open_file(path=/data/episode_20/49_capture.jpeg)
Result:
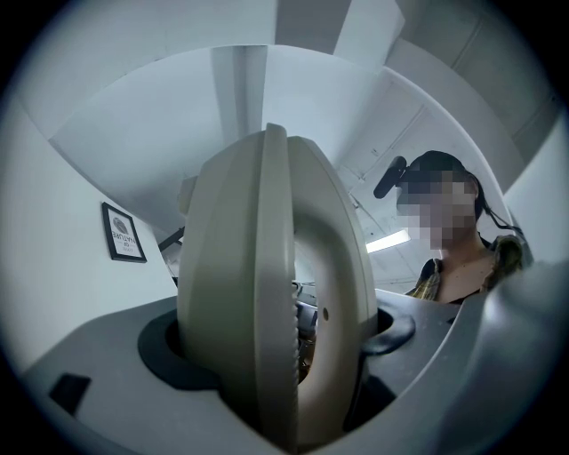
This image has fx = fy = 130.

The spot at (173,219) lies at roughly 82 centimetres from the camera.
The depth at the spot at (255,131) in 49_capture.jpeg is 63 centimetres.
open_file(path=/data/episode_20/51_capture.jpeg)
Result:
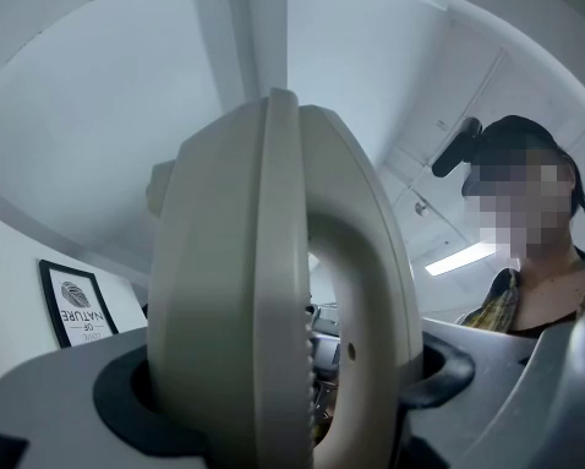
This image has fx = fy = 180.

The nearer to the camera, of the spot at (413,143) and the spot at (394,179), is the spot at (413,143).
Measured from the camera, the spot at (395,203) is 222 centimetres away.
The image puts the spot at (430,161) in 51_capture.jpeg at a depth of 150 centimetres.
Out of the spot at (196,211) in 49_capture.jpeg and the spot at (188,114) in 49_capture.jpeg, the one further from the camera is the spot at (188,114) in 49_capture.jpeg.
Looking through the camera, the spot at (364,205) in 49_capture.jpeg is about 201 centimetres away.
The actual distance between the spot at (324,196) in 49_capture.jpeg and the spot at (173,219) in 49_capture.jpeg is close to 111 centimetres.
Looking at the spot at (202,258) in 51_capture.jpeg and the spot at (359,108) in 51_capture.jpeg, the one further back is the spot at (359,108) in 51_capture.jpeg.
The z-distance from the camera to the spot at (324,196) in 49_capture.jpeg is 8 centimetres.
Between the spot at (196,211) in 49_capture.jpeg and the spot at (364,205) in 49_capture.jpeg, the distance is 240 centimetres.
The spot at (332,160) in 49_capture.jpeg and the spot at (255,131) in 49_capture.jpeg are 133 centimetres apart.
